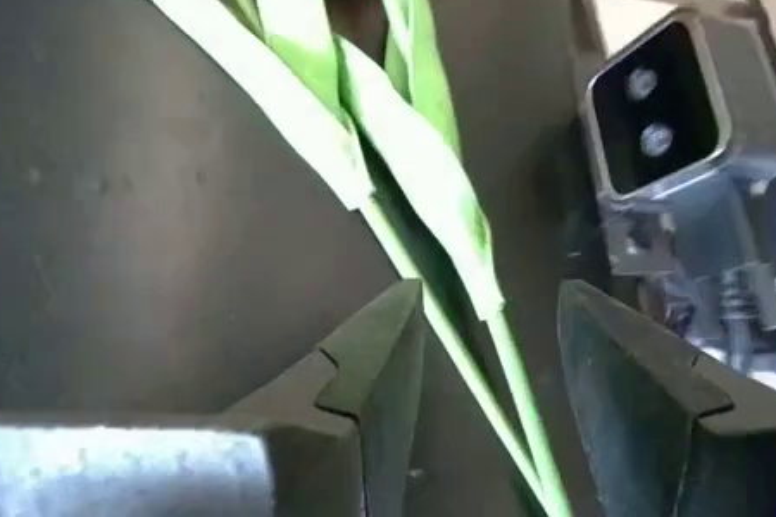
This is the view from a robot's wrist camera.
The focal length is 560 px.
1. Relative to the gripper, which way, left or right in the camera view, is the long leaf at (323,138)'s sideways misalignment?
left
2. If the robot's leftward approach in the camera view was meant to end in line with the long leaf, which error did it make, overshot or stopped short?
stopped short
